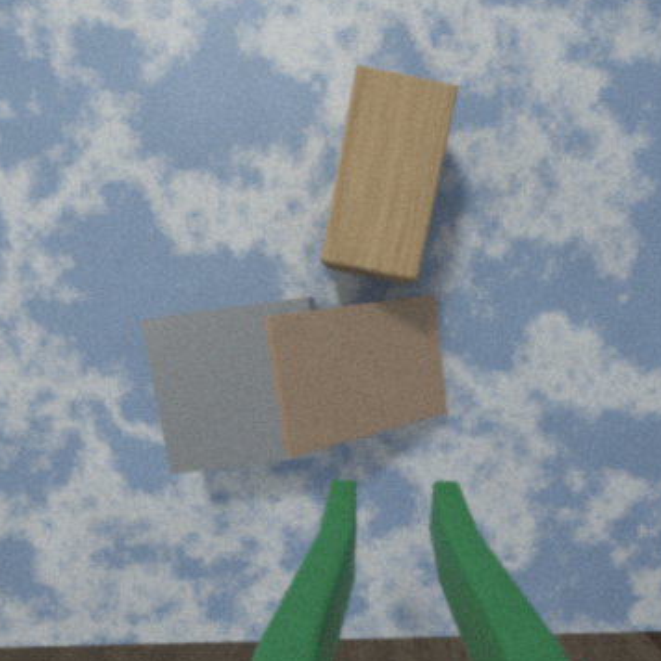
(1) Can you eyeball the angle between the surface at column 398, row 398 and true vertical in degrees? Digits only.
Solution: 63
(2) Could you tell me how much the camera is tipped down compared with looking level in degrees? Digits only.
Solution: 85
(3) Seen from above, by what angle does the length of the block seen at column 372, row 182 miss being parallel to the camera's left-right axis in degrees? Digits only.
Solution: 79
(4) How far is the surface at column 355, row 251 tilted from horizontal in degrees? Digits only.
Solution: 0
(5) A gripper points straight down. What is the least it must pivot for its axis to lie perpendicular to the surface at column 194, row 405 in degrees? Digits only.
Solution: 0
